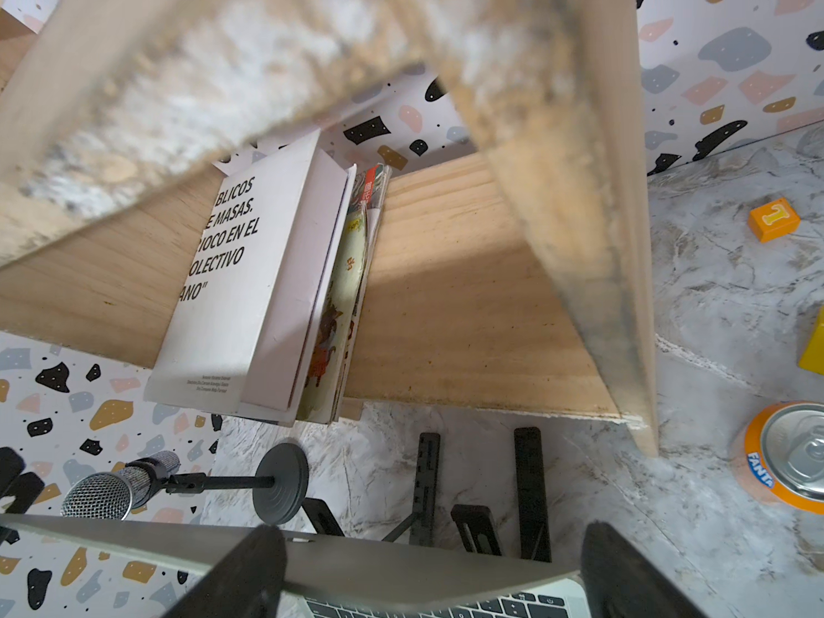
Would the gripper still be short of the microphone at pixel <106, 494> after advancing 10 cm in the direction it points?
Yes

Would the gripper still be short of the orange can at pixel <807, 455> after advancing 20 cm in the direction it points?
No

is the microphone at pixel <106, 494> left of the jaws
Yes

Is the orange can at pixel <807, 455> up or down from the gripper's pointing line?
In the tool frame, pointing straight at the orange can at pixel <807, 455> requires the gripper to move down.

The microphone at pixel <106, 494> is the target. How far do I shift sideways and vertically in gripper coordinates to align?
Move 30.9 cm to the left and 19.4 cm down.

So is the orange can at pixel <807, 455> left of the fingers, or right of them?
Right, no doubt.

